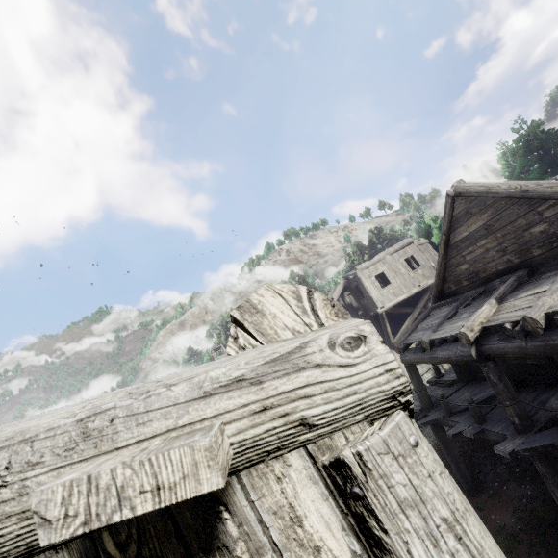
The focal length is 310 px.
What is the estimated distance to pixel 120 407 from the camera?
104 centimetres

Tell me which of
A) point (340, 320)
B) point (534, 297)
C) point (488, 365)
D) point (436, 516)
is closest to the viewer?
point (436, 516)

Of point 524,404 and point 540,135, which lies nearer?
point 524,404

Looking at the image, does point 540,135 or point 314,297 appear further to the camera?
point 540,135

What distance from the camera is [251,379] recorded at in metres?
1.06

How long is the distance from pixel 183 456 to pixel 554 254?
31.4 ft

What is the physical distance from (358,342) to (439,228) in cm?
2639

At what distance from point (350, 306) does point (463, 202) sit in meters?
15.2

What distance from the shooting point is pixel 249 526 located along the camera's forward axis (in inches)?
37.9

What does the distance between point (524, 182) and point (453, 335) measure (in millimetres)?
4212

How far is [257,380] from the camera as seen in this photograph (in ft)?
3.45

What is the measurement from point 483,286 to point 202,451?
1097 cm

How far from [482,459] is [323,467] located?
588 inches

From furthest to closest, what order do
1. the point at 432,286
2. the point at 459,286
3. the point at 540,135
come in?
the point at 540,135
the point at 432,286
the point at 459,286

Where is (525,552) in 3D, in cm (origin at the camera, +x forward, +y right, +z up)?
(778, 650, -721)

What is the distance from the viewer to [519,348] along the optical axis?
6393 millimetres

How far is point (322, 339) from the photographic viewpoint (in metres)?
1.13

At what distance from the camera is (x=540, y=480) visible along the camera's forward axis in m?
9.30

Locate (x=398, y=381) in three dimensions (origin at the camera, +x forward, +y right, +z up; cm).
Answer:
(105, 42, -36)

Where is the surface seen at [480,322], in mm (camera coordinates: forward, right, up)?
(7612, 5115, -1123)

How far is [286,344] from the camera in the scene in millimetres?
1165

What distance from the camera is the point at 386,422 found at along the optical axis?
1008mm

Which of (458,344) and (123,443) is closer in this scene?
(123,443)
